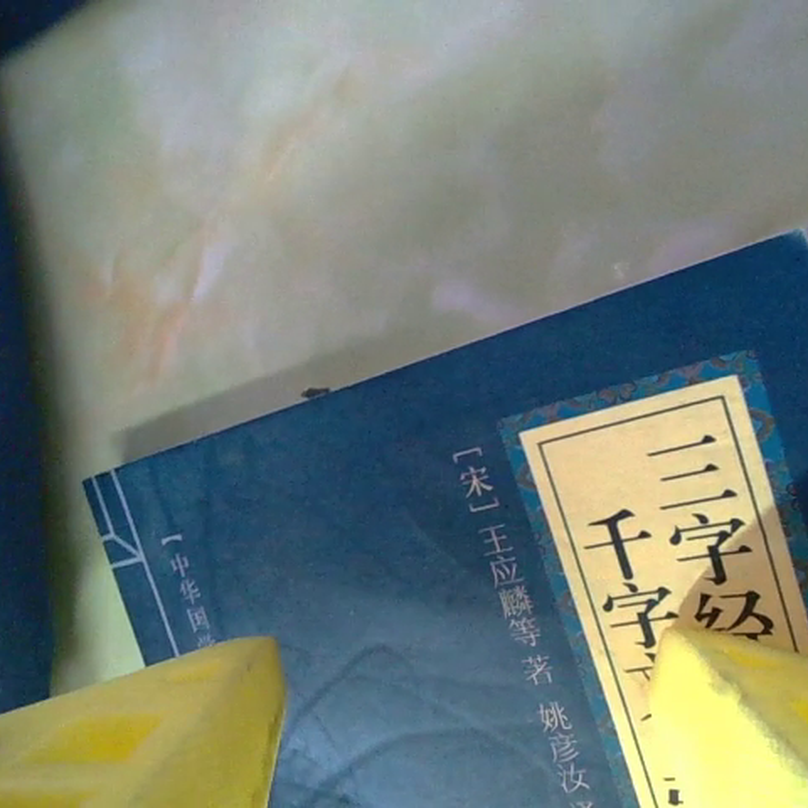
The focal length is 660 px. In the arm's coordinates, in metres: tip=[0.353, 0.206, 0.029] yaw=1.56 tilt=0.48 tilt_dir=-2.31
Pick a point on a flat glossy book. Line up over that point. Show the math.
Flat glossy book: at (391, 524)
Where the gripper would land: (500, 625)
Offset right in the picture: about -0.017 m
Offset up in the picture: about 0.015 m
Picture right, in the arm's axes = (cos(yaw), sin(yaw)) = (cos(1.56), sin(1.56)) = (0.011, 1.000)
Picture up, in the arm's axes = (-sin(yaw), cos(yaw)) = (-1.000, 0.011)
Move = offset right * picture right + offset up * picture up = -0.017 * (0.011, 1.000) + 0.015 * (-1.000, 0.011) = (-0.015, -0.017) m
Target = tip + move = (0.353, 0.206) + (-0.015, -0.017) = (0.338, 0.189) m
Length of the move = sqrt((-0.015)^2 + (-0.017)^2) = 0.023 m
Lined up before moving (within 0.02 m)? 0.023 >= 0.02, so no
